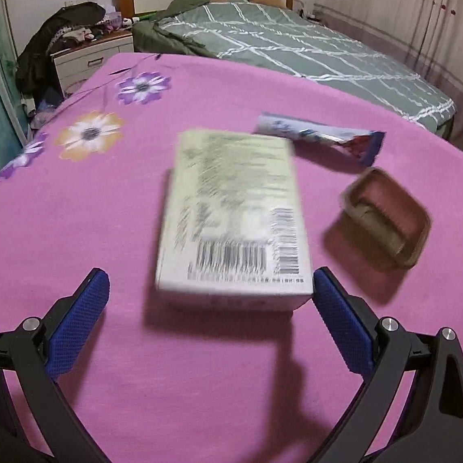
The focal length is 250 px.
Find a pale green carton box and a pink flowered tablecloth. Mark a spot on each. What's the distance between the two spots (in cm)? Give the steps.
Pale green carton box: pixel (233, 216), depth ~ 12.6 cm
Pink flowered tablecloth: pixel (47, 260), depth ~ 13.6 cm
Gap in the image plane ~ 12.2 cm
Depth gap = 13.6 - 12.6 = 1.0 cm
Straight-line distance = sqrt(gap in the image plane**2 + depth gap**2) = sqrt(12.2**2 + 1.0**2) = 12.2 cm
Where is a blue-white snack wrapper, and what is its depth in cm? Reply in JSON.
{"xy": [322, 137], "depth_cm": 19.5}
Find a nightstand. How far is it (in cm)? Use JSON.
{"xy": [87, 56], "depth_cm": 134.0}
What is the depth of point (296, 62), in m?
0.88
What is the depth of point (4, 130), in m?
0.95
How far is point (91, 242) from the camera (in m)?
0.15
